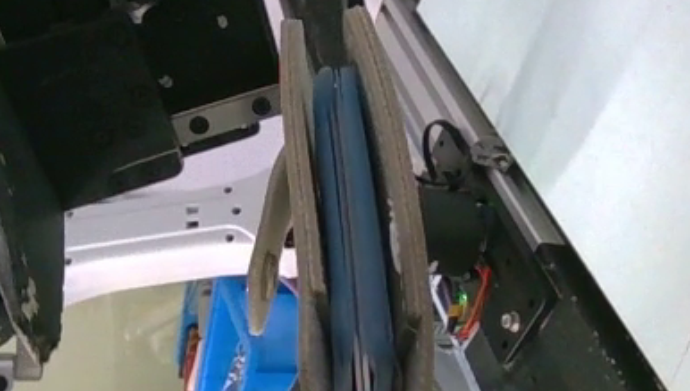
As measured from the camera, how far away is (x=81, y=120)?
22.8cm

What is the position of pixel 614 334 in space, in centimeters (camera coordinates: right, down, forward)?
(15.9, 8.2, 44.1)

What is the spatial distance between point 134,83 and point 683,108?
0.985 ft

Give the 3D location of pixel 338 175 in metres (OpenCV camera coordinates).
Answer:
(-0.001, -0.003, 0.110)

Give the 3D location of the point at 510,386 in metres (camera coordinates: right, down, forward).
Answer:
(0.114, 0.131, 0.513)

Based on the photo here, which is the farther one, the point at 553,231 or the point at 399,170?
the point at 553,231

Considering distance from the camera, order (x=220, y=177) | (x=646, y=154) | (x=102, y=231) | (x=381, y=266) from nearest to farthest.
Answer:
(x=381, y=266), (x=646, y=154), (x=102, y=231), (x=220, y=177)

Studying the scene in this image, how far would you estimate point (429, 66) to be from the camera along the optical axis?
67.6cm

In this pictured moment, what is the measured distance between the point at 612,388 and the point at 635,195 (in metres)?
0.111

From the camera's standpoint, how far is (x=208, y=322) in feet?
2.849

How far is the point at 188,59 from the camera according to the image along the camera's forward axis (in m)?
0.236

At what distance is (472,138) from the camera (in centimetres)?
59.3

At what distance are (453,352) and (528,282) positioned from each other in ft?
0.368

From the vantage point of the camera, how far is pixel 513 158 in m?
0.563

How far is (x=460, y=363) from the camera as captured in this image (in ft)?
1.881

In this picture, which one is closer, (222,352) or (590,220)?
(590,220)

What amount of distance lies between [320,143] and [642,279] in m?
0.354

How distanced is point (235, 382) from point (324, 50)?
71.0 centimetres

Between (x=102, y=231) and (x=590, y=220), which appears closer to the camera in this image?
(x=590, y=220)

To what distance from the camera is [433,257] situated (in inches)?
21.46

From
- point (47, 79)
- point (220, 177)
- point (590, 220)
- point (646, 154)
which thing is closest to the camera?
point (47, 79)

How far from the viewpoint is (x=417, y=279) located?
0.098 meters

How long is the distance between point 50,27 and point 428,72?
482 mm
